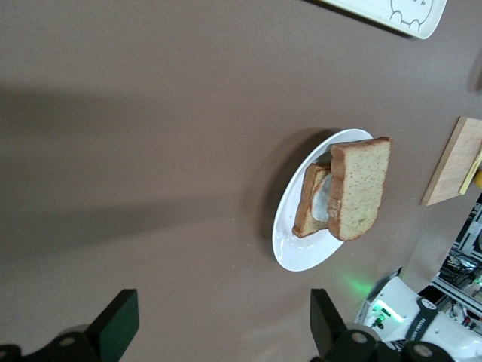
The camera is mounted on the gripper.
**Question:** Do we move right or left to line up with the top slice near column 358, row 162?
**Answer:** right

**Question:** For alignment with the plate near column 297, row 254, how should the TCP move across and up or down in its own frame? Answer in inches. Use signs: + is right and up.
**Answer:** [+3.6, -2.6]

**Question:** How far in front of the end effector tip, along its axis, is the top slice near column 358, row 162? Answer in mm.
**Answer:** 214

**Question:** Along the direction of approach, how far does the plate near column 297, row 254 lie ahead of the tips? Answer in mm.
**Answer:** 270

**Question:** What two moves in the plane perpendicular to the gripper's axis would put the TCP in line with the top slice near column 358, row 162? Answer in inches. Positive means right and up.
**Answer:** [+6.2, +2.8]

